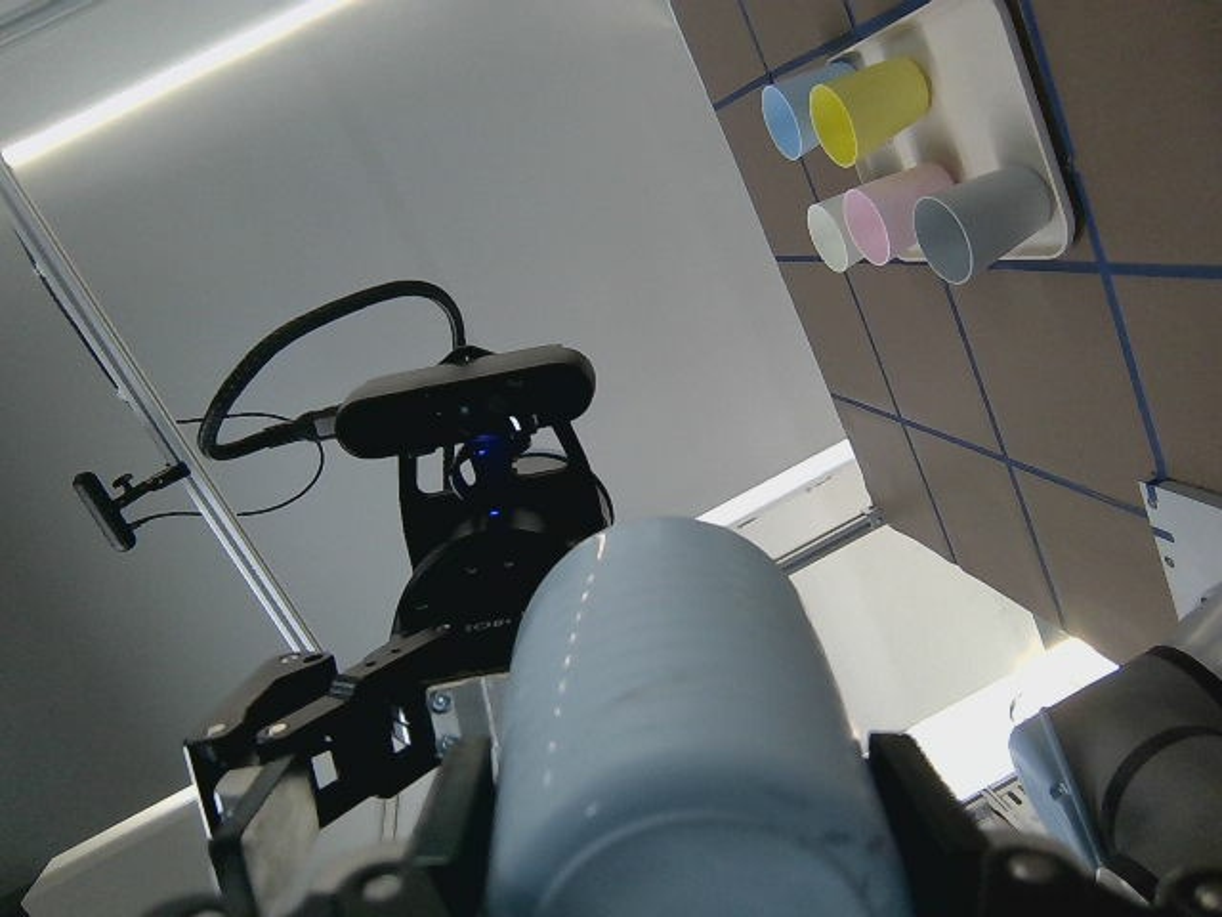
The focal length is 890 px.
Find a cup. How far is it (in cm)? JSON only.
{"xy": [974, 220], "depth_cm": 68.0}
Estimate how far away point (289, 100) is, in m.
1.999
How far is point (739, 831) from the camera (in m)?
0.111
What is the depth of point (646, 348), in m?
2.298
